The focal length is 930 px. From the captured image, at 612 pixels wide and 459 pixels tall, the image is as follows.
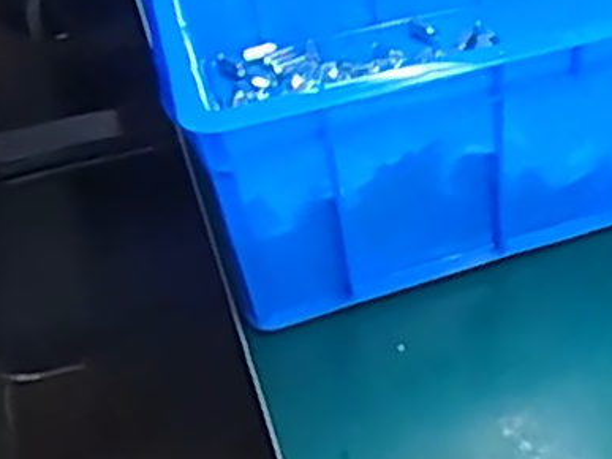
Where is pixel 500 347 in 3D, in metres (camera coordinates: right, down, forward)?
(0.090, 0.056, 0.436)

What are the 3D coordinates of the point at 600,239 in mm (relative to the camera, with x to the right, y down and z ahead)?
(148, 6, 461)

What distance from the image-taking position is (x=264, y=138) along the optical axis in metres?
0.39

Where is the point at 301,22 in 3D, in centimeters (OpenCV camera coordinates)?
(-0.3, -14.9, 68.5)

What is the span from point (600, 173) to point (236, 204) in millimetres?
176

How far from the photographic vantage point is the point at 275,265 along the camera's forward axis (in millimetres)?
441

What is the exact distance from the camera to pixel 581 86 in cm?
40.9

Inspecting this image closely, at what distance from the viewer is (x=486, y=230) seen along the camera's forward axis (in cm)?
45.4

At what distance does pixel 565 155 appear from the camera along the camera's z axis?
1.430 feet

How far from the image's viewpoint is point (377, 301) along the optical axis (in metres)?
0.46

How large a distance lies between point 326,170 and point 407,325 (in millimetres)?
90

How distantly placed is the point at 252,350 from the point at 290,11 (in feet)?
1.00

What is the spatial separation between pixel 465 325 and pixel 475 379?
29mm

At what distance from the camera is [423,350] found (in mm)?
444

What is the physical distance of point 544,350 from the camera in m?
0.43

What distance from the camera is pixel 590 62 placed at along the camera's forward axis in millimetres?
399

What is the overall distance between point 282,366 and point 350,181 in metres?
0.10
